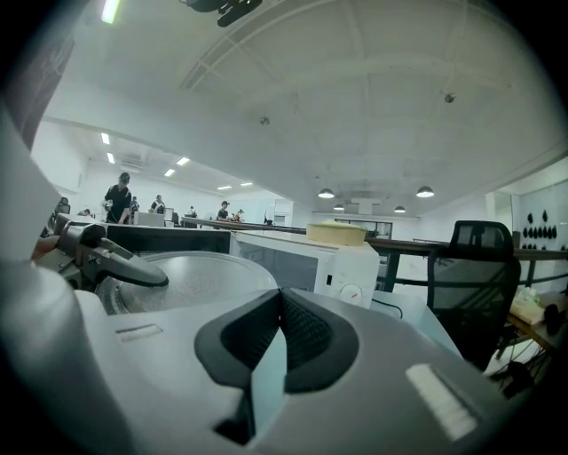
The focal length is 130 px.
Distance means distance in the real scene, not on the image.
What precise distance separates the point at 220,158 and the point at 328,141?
2.63 metres

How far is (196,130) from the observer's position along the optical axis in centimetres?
200.8

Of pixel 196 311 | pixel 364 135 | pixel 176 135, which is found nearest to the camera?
pixel 196 311

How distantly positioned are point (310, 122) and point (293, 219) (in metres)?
3.83

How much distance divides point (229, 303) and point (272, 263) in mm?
643

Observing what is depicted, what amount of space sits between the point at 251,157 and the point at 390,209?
5.34 metres

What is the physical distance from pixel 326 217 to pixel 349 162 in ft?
9.94

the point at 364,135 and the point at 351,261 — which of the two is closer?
the point at 351,261

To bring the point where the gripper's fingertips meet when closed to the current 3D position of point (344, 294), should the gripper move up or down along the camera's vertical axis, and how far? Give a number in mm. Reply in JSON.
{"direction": "down", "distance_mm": 87}

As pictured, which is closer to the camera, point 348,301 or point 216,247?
point 348,301

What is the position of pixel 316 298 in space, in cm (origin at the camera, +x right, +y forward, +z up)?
(2.4, 8.7, -5.3)

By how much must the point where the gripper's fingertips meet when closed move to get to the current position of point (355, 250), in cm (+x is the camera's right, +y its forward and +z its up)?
(15.3, 14.3, 0.0)

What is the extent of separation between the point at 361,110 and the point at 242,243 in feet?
10.35

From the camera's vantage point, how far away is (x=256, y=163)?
3.31 m

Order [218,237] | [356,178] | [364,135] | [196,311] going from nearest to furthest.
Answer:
[196,311], [218,237], [364,135], [356,178]

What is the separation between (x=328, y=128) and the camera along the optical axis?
2.59 metres

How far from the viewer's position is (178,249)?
341 mm

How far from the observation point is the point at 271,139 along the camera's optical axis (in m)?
2.90

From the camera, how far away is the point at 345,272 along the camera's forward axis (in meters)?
0.25

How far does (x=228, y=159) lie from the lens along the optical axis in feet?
9.35

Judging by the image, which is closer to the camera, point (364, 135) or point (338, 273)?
point (338, 273)

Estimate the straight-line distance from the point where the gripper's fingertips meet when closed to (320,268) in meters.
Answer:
0.24

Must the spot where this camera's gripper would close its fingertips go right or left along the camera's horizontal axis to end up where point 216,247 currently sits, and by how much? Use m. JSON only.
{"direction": "left", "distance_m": 0.224}

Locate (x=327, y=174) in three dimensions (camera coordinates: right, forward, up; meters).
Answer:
(1.548, 4.370, 1.703)

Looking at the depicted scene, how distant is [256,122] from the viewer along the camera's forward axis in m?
2.42

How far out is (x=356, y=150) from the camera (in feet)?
9.77

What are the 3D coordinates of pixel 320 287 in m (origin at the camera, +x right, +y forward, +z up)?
(0.094, 0.310, -0.157)
